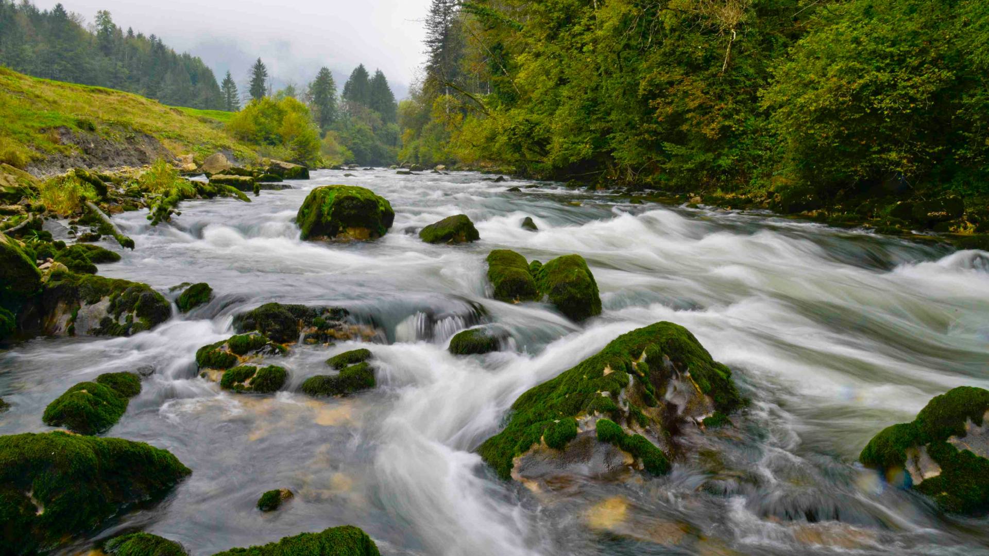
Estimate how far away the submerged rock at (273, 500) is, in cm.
353.1
